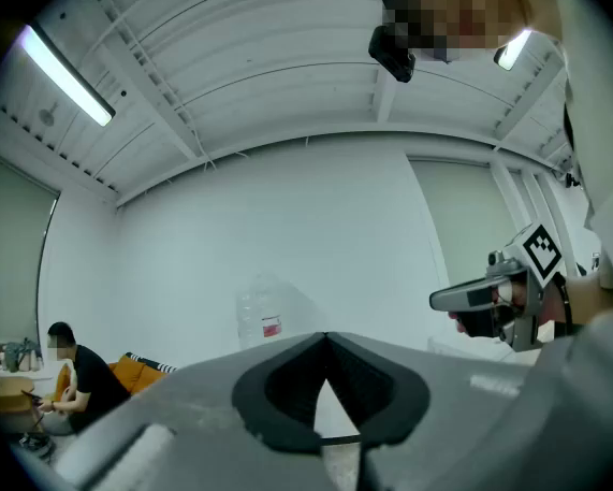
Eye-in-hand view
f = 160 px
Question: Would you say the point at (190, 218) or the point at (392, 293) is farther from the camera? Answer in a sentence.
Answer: Checking the point at (190, 218) against the point at (392, 293), the farther from the camera turns out to be the point at (190, 218).

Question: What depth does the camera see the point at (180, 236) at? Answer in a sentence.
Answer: The z-distance from the camera to the point at (180, 236) is 137.6 cm.

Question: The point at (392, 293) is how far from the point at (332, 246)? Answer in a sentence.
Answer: The actual distance between the point at (332, 246) and the point at (392, 293) is close to 53.4 cm.

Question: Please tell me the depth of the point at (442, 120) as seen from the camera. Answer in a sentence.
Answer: From where the picture was taken, the point at (442, 120) is about 113.5 cm away.

